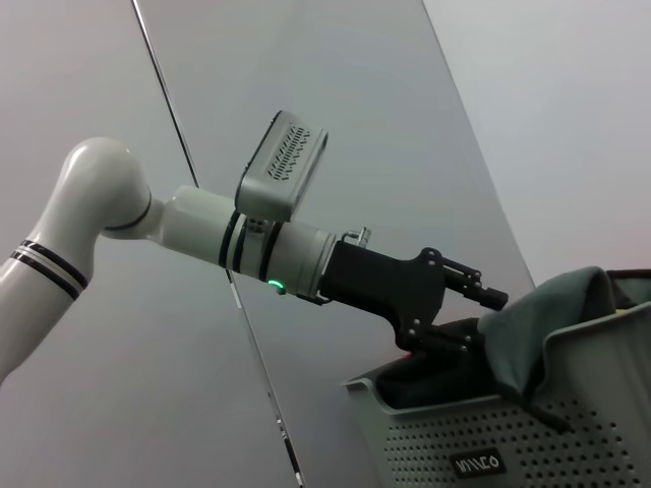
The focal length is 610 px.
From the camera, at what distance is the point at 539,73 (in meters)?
0.754

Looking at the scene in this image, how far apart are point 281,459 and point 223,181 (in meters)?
0.344

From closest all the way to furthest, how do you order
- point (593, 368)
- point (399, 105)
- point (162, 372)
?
point (593, 368) < point (162, 372) < point (399, 105)

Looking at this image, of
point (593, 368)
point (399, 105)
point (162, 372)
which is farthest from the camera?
point (399, 105)

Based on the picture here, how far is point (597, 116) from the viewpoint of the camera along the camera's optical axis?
0.702 m

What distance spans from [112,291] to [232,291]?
5.38 inches

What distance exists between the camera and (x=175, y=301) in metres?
0.729

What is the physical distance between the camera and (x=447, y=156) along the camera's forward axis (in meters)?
0.865

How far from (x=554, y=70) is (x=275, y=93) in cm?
35.0

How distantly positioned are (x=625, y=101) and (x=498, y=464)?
0.413m

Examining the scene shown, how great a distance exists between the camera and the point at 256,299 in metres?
0.750

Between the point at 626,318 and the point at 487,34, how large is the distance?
0.509m

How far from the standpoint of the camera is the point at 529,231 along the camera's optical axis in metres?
0.837

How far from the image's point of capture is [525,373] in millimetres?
460

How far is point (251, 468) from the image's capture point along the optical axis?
709mm

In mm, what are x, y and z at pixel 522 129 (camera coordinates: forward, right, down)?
(802, 246, -151)

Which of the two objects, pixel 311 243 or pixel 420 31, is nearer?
pixel 311 243

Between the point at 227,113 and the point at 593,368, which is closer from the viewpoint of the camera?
the point at 593,368

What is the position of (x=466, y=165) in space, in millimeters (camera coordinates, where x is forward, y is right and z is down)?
(871, 189, -115)

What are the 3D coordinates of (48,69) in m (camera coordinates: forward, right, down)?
(0.764, -0.349, -0.217)

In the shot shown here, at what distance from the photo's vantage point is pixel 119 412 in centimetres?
68.9

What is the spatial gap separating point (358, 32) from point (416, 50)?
3.45 inches
